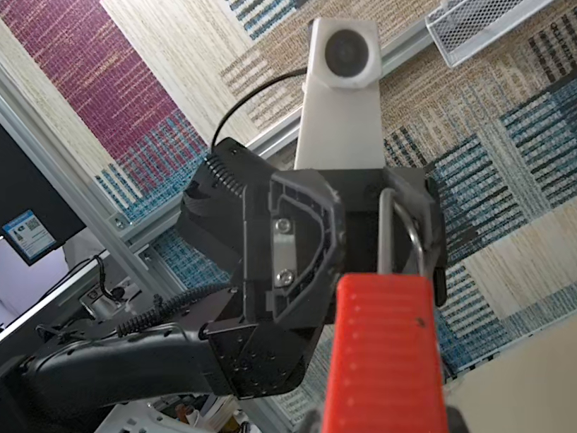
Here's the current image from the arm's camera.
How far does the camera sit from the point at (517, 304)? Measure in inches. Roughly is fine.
26
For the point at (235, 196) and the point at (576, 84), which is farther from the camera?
point at (576, 84)
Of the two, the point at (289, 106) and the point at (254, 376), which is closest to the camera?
point at (254, 376)
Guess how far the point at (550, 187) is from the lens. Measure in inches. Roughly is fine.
23
